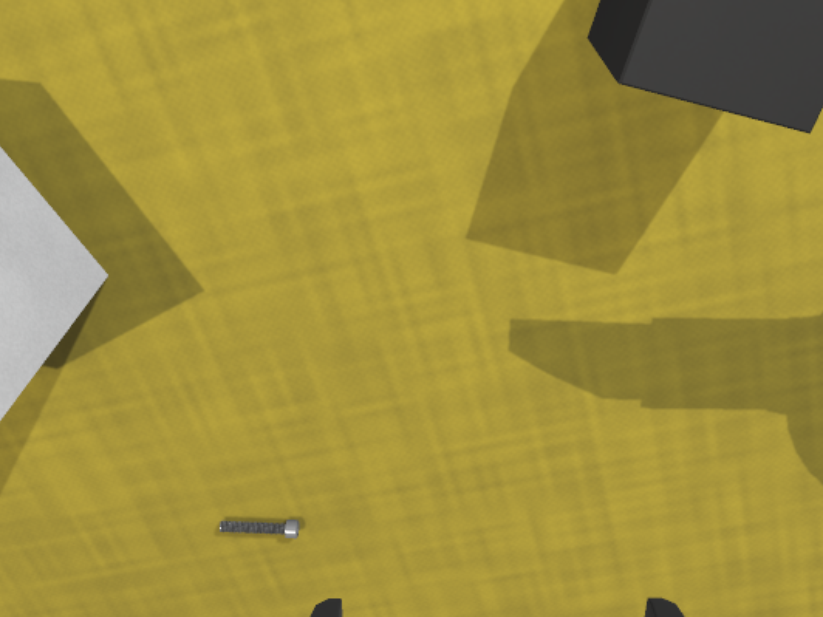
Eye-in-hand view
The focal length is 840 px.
**Question:** find the forward offset of the bolt from the fingertips along the gripper's pointing direction
**Answer:** About 0.081 m

**Question:** How far does the arm still need to advance before the fingertips are even with the spot at pixel 362,206?
**Answer:** About 0.082 m

**Question:** The bolt — left of the gripper or not? True or false?
**Answer:** True

**Question:** To aim at the spot at pixel 362,206, where should the TCP go, across and up or down?
**Answer:** Left: 0.023 m; up: 0.027 m

**Question:** Which way, up or down in the wrist camera picture, should the jaws move so they point straight at the spot at pixel 40,167?
**Answer:** Up

**Question:** Looking at the image, how far left or right of the fingertips is the spot at pixel 40,167?
**Answer:** Left: 0.091 m

